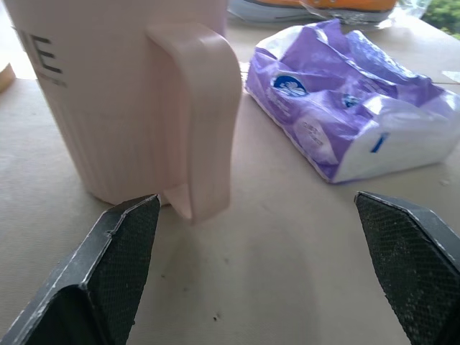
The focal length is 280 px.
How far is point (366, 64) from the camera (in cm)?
20.9
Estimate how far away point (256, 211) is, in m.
0.15
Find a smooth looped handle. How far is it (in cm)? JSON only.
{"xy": [205, 59], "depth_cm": 8.4}
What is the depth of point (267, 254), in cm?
12.8
